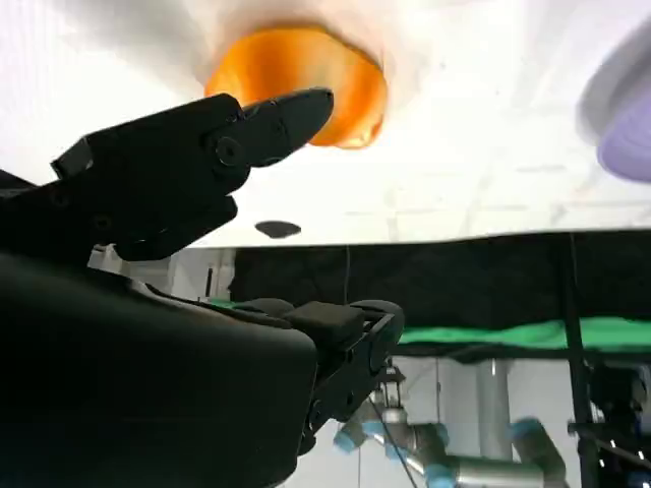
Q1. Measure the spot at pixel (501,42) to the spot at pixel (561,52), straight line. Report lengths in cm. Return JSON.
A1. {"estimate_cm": 3.4}

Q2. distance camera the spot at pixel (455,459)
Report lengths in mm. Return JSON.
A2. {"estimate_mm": 1108}

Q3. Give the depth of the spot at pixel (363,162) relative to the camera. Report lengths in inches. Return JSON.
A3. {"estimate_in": 12.8}

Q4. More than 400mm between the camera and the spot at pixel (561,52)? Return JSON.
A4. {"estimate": false}

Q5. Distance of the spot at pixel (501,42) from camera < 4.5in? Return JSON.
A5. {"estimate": false}

